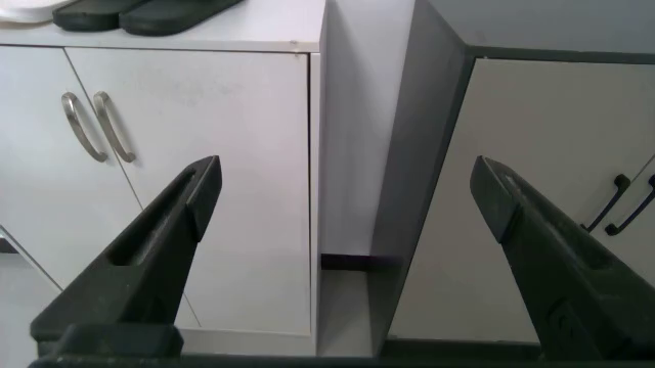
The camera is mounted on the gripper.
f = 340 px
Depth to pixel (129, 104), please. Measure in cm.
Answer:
In camera coordinates, pixel (129, 104) has a depth of 44.8 cm.
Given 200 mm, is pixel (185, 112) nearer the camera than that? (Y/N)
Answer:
N
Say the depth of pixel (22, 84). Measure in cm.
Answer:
Along the camera's viewing axis, pixel (22, 84) is 43.1 cm out.
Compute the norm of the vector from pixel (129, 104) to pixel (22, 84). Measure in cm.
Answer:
A straight line from pixel (129, 104) to pixel (22, 84) would be 13.5 cm long.
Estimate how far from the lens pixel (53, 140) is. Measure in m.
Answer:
Seen from the camera, pixel (53, 140) lies at a depth of 0.500 m.
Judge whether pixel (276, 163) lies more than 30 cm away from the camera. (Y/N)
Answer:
Y
